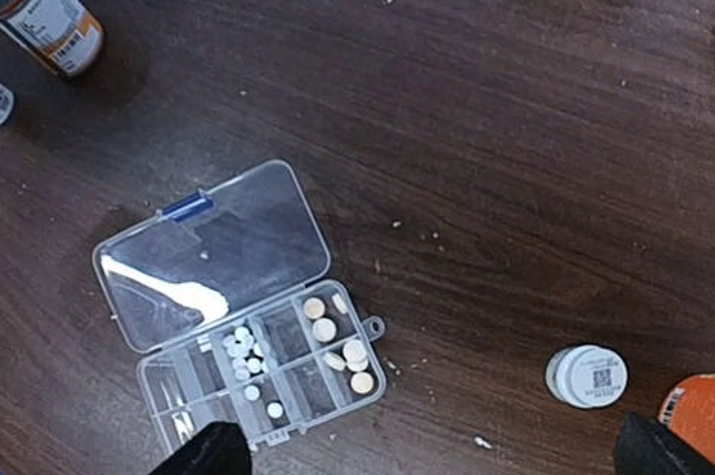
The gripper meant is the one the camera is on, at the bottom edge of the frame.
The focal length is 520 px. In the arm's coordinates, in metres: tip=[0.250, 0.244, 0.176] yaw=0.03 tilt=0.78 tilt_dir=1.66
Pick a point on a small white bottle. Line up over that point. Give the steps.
Small white bottle: pixel (585, 374)
Going straight down, the gripper lands at: (449, 401)
Error right in the picture ≈ 0.058 m
Error up in the picture ≈ 0.012 m
Picture right, in the arm's axes = (cos(yaw), sin(yaw)) = (cos(0.03), sin(0.03)) = (1.000, 0.030)
Picture up, in the arm's axes = (-sin(yaw), cos(yaw)) = (-0.030, 1.000)
Move = error right × picture right + error up × picture up = 0.058 × (1.000, 0.030) + 0.012 × (-0.030, 1.000) = (0.058, 0.014) m
Target = tip + move = (0.250, 0.244) + (0.058, 0.014) = (0.308, 0.258) m
Length of the move = √(0.058² + 0.014²) = 0.060 m
Lined up before moving (within 0.02 m)? 0.060 ≥ 0.02, so no
